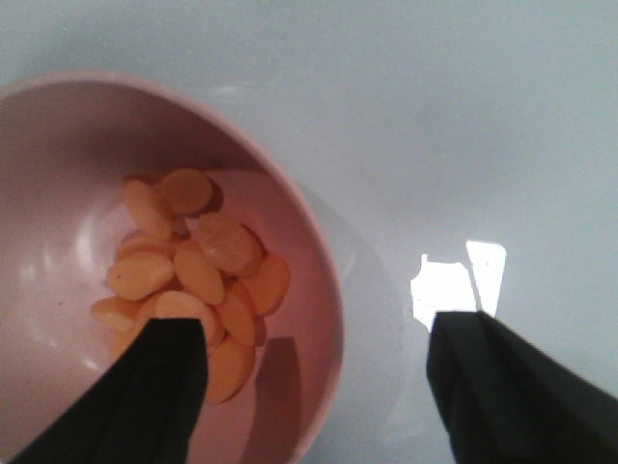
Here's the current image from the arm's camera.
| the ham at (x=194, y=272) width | 1.3 centimeters |
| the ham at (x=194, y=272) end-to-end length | 2.5 centimeters |
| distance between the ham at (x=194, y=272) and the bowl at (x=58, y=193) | 5.5 centimeters |
